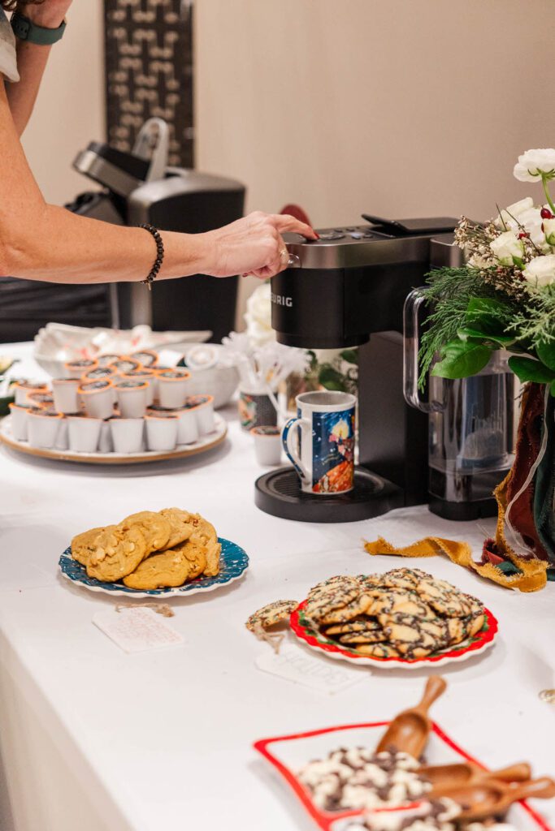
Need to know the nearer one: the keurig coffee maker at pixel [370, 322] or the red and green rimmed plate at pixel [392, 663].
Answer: The red and green rimmed plate
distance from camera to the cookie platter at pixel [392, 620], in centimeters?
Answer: Around 148.1 centimeters
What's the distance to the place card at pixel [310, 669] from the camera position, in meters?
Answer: Around 1.482 meters
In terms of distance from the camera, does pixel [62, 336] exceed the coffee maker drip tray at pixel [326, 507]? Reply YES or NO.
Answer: YES
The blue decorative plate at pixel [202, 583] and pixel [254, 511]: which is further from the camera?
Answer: Pixel [254, 511]
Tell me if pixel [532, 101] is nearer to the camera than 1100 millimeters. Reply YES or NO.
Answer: NO
